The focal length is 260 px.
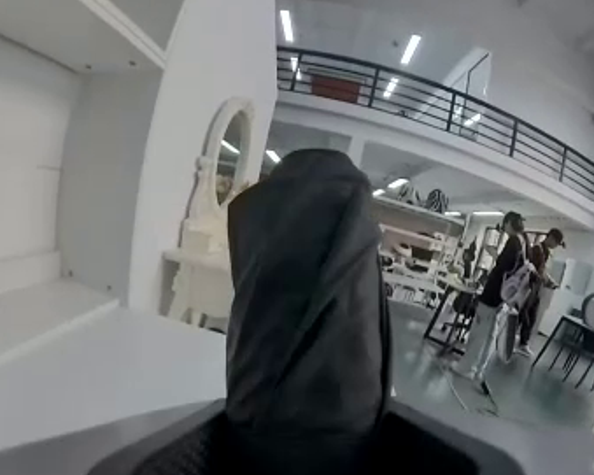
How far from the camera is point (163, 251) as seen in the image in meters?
1.07

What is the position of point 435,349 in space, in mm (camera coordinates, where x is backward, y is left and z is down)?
(-2619, -1590, 1255)

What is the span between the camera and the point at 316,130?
4273 millimetres

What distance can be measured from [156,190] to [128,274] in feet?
1.69

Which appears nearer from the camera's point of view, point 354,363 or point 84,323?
point 354,363

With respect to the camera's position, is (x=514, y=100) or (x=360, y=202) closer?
(x=360, y=202)

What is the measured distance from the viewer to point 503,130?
12.989 feet

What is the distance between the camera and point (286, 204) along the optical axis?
104 millimetres

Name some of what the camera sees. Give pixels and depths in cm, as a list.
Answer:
- umbrella (309, 339): 8.3 cm

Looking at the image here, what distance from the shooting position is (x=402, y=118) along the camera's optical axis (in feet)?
12.71

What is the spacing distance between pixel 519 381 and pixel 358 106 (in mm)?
4292

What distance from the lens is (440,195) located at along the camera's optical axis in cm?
421.8

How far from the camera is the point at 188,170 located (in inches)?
45.06

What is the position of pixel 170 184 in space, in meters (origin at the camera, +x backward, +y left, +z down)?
(-1.023, 0.510, -0.221)

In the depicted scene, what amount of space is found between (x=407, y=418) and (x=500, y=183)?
5152 millimetres

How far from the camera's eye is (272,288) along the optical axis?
93mm

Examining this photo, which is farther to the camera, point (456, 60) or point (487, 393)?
point (456, 60)

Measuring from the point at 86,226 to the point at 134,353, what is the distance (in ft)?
1.06
